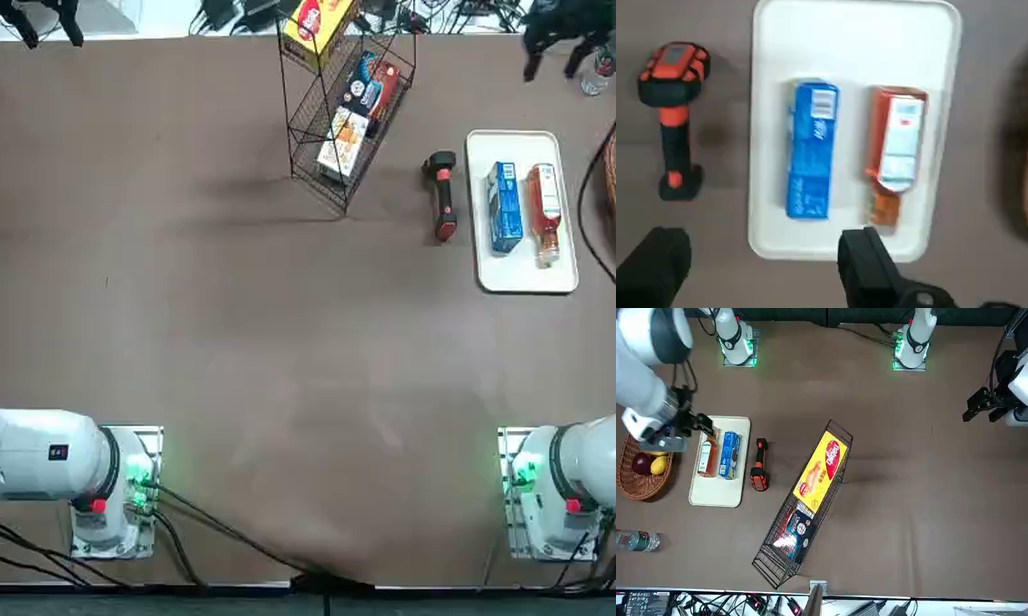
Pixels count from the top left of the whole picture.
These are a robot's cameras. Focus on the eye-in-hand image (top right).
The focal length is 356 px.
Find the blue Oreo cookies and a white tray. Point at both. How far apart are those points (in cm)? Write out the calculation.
Blue Oreo cookies: at (810, 148), depth ≈ 44.2 cm
White tray: at (858, 37), depth ≈ 46.5 cm
Difference across the image ≈ 15.8 cm
Depth difference = 46.5 − 44.2 = 2.3 cm
Straight-line distance = √(difference across the image² + depth difference²) = √(15.8² + 2.3²) = 16.0 cm
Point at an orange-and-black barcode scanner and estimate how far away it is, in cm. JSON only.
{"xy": [675, 115], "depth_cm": 40.4}
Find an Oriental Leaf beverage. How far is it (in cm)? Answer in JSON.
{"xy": [895, 153], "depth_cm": 44.0}
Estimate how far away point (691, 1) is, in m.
0.452
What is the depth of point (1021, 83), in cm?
48.3
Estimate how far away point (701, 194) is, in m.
0.516
